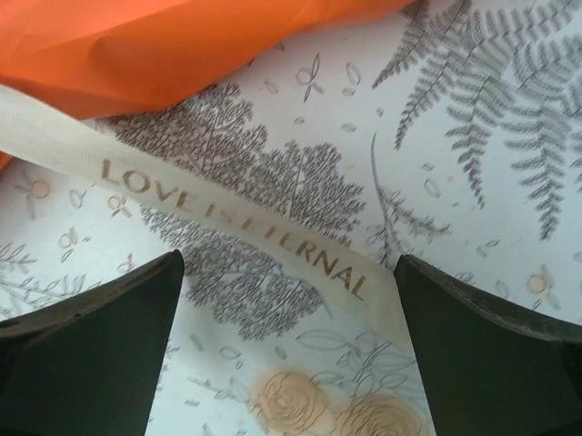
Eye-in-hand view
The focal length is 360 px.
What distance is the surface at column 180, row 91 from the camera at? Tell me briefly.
From the lens, the surface at column 180, row 91 is about 14.8 cm away.
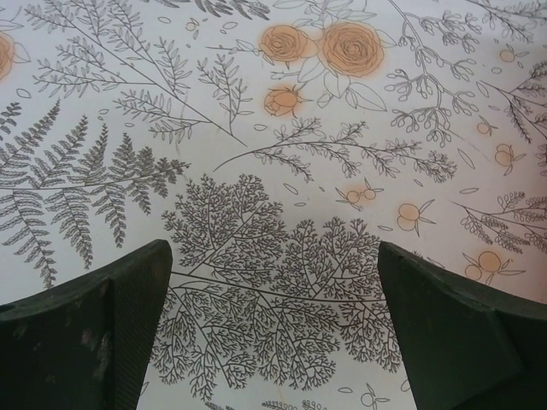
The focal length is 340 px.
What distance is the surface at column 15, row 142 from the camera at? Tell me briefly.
From the lens, the surface at column 15, row 142 is about 17.9 cm away.
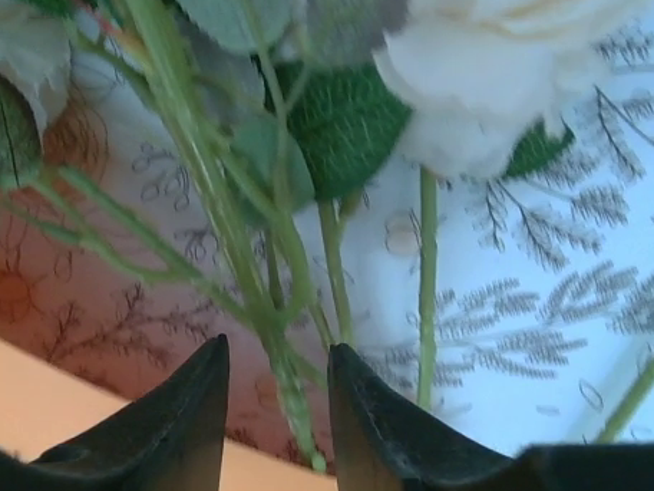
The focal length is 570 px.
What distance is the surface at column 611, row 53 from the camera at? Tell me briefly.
From the lens, the surface at column 611, row 53 is about 14.5 cm away.
